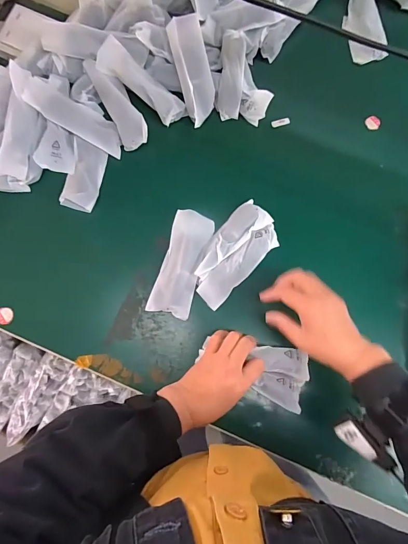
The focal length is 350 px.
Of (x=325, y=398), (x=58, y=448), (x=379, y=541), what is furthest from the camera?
(x=325, y=398)

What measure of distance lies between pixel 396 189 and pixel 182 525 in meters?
0.562

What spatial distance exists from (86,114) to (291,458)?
0.582 metres

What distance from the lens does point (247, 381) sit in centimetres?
43.3

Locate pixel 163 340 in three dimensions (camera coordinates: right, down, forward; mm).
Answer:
(-59, 100, 508)

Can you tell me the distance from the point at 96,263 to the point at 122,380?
21.2 centimetres

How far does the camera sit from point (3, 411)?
0.775 m

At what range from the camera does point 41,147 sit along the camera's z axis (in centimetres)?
52.7

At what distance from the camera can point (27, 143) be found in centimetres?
51.3

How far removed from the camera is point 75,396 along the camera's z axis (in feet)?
2.531

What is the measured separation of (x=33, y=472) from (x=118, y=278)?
35.8 centimetres

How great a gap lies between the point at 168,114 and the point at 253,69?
0.570ft

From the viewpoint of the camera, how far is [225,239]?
20.13 inches

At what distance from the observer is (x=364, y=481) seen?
0.471 meters

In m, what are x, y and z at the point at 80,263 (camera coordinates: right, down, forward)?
(-0.210, -0.014, 0.590)

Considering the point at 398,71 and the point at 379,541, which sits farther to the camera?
the point at 398,71

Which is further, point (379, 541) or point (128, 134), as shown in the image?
point (128, 134)

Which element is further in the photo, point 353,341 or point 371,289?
point 371,289

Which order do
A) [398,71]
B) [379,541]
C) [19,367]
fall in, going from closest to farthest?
[379,541] < [398,71] < [19,367]

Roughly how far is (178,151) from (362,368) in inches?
17.01

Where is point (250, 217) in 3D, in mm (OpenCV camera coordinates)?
(70, -82, 522)

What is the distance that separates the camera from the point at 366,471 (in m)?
0.473

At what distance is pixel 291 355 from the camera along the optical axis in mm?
473
